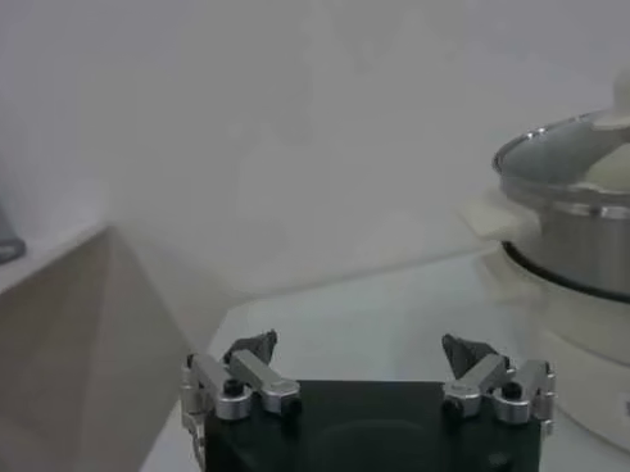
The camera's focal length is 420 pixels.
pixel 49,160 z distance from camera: 74.0 cm
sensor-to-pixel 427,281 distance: 62.2 cm
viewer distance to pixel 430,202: 67.3 cm
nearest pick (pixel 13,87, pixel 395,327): pixel 395,327
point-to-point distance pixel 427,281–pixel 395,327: 12.0 cm
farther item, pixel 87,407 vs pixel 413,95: pixel 87,407
